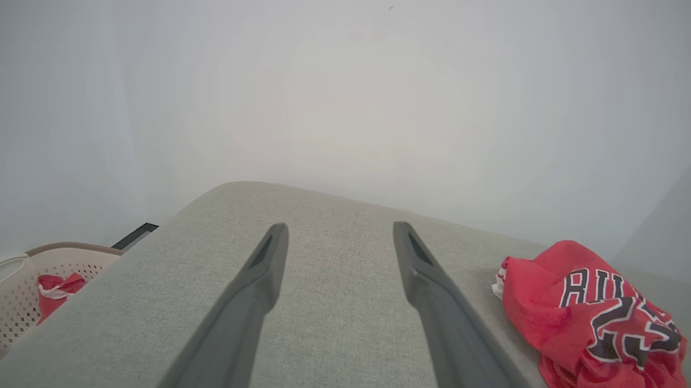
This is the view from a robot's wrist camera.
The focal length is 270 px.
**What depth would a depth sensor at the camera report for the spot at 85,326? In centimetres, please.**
It's 22.4 cm away.

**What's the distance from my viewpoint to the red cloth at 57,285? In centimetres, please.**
Somewhere near 51.0 cm.

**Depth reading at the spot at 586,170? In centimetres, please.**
Looks like 59.1 cm.

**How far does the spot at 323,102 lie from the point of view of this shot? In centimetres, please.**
Looks like 58.4 cm.

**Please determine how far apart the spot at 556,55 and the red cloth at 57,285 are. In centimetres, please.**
Roughly 109.5 cm.

